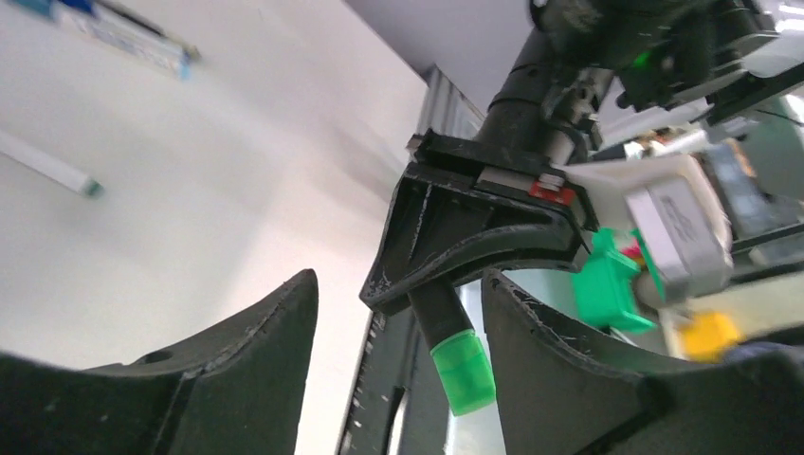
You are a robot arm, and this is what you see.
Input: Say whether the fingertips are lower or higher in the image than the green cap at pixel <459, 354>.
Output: Higher.
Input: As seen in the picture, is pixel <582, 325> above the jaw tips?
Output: No.
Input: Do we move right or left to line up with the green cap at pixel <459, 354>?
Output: Right.
